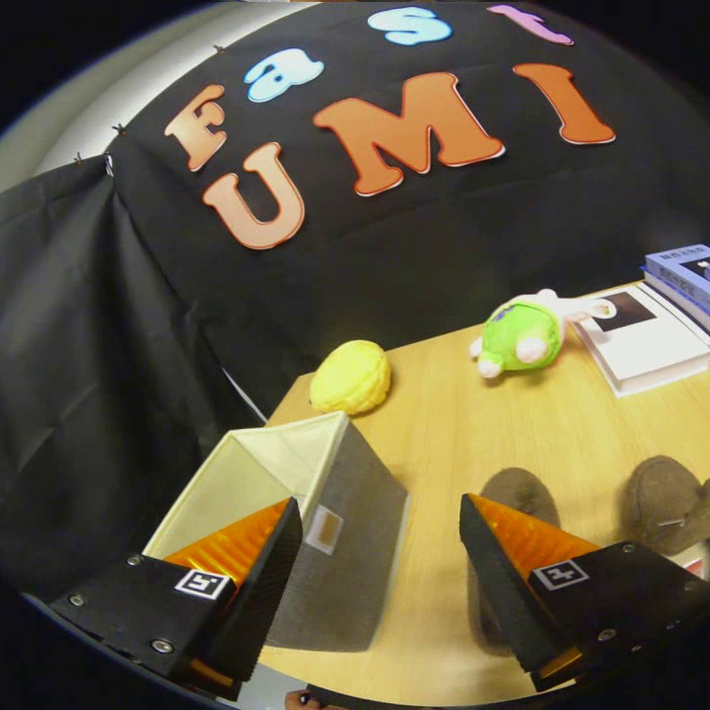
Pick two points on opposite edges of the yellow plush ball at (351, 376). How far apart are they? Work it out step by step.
Physical span: about 13.6 cm
Endpoints: (314, 373), (390, 381)
Apparent span = sqrt((390 - 314)^2 + (381 - 373)^2) = 76 px
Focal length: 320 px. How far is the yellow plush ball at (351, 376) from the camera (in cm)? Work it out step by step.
Depth = focal length * physical span / apparent span = 320 * 13.6 / 76 = 57.3 cm
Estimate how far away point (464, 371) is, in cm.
53.8
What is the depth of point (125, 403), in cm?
69.6
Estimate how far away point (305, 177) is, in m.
0.63
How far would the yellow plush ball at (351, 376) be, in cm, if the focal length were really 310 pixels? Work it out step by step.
Depth = focal length * physical span / apparent span = 310 * 13.6 / 76 = 55.5 cm
